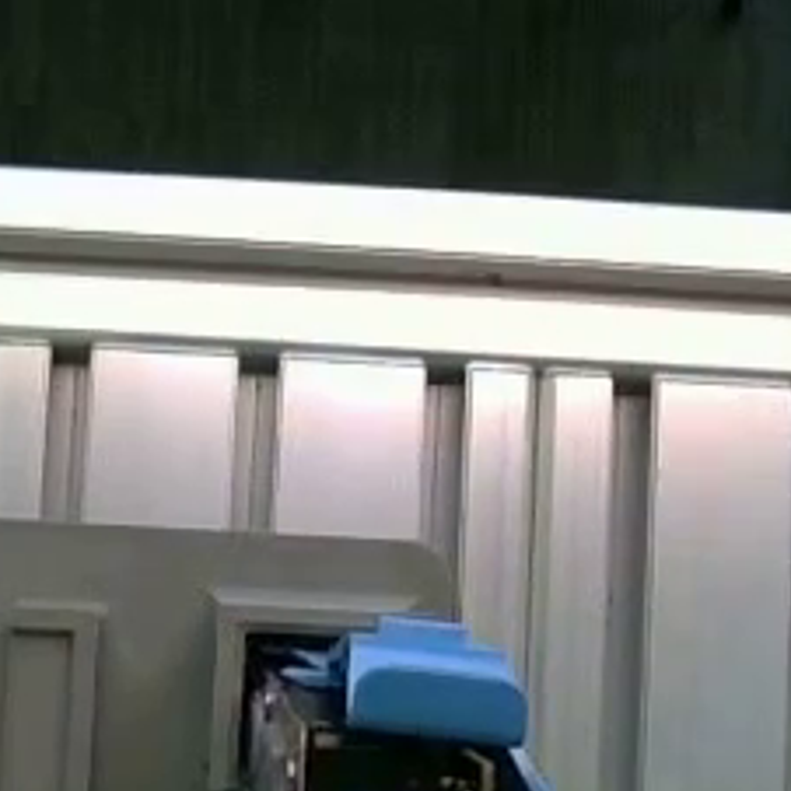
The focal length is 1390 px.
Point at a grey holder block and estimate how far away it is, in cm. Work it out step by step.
Location: (47, 743)
Opposite edges: (0, 752), (91, 759)
Apparent size = sqrt((91 - 0)^2 + (759 - 752)^2) = 91 px
Real size: about 1.8 cm
Depth = focal length * real size / apparent size = 1390 * 1.8 / 91 = 27.5 cm
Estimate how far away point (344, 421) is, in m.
0.291
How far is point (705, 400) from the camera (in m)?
0.293
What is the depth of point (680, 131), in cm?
113.9
